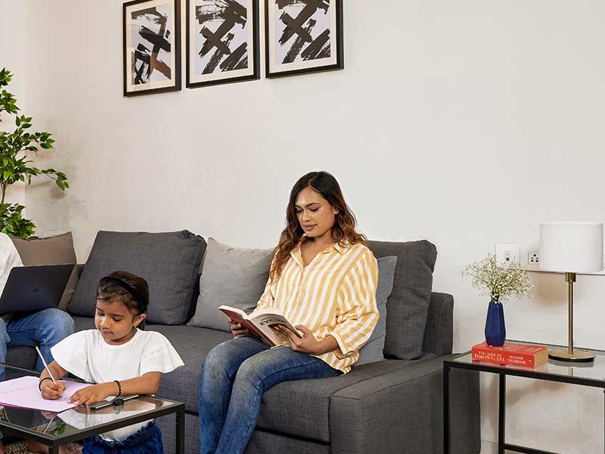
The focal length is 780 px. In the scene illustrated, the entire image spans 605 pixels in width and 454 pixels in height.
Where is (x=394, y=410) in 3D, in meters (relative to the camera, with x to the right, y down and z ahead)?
(0.29, 0.58, 2.53)

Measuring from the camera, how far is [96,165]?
173 inches

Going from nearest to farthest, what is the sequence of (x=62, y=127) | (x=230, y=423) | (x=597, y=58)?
(x=230, y=423) < (x=597, y=58) < (x=62, y=127)

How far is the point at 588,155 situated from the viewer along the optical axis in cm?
297

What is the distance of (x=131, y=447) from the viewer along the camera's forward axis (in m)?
2.06

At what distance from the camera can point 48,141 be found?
170 inches

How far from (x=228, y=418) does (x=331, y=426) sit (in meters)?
0.33

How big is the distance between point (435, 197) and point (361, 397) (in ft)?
3.73

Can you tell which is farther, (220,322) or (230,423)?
(220,322)

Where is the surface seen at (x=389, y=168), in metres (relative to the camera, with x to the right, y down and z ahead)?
(0.36, -0.25, 3.38)

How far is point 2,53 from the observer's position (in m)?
4.60

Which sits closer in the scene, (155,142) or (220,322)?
(220,322)

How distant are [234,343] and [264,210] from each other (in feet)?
3.78

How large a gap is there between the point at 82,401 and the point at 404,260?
1.51 metres

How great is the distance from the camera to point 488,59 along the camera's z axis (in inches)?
124

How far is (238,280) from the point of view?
11.0 ft

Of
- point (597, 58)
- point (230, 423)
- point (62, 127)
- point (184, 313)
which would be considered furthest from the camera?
point (62, 127)

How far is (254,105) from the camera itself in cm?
377

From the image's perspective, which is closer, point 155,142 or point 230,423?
point 230,423

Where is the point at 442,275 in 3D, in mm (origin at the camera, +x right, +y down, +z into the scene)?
(561, 199, 3271)

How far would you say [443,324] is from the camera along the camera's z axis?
310 cm

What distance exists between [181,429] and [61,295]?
4.61ft

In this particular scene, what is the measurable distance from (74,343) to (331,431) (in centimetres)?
83
